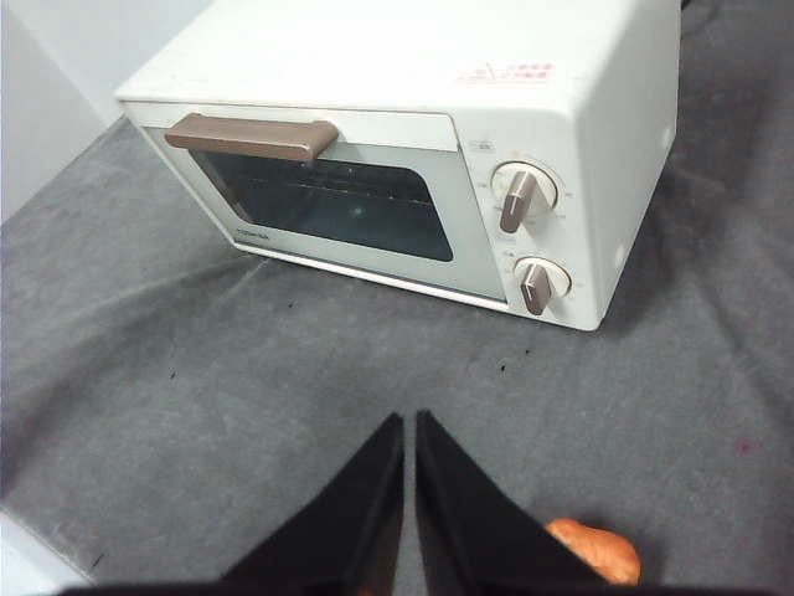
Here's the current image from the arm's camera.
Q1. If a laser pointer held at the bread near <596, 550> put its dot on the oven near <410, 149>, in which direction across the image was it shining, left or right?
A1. Left

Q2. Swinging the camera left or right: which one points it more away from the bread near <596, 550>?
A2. Left

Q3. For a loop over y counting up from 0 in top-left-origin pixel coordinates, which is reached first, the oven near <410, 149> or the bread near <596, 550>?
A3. The oven

